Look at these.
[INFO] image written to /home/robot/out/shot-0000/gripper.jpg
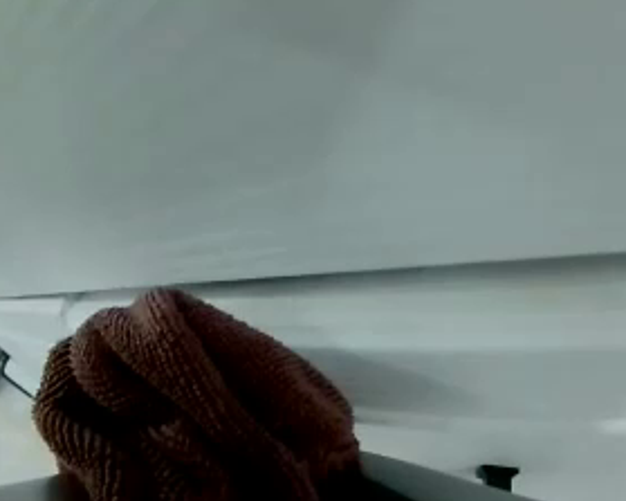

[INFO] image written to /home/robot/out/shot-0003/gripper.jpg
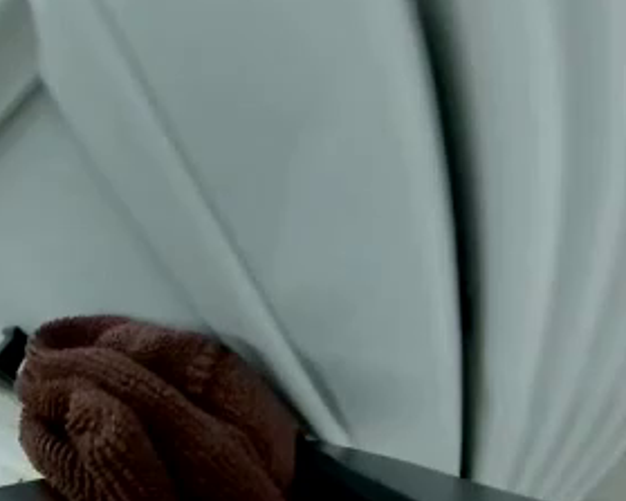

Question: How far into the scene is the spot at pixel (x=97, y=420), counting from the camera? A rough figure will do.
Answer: 2 inches

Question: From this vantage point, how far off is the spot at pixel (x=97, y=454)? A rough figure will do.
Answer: 2 inches

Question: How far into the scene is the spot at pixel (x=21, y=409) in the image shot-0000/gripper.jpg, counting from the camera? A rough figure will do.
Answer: 45 inches

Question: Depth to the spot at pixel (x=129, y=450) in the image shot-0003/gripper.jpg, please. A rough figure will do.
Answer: 2 inches

